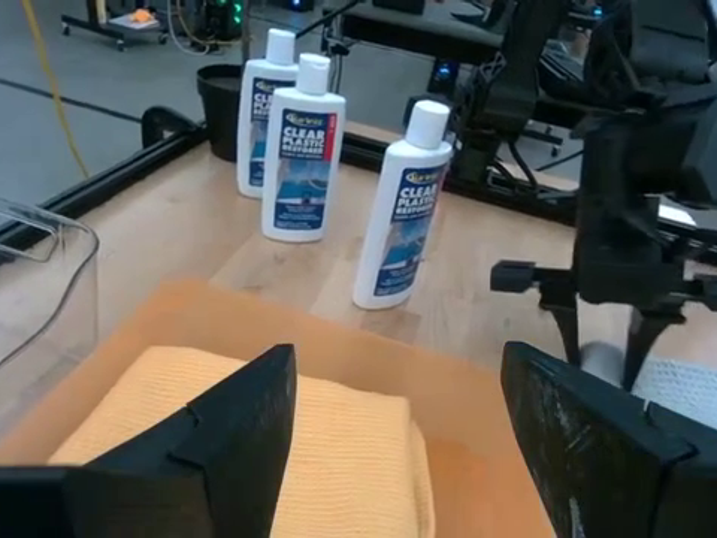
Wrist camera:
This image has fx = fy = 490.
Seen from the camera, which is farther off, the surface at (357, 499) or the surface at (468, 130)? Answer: The surface at (468, 130).
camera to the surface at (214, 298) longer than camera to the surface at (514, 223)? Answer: No.
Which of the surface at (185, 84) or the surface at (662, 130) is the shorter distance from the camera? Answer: The surface at (662, 130).
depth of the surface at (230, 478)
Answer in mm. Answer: 65 mm.
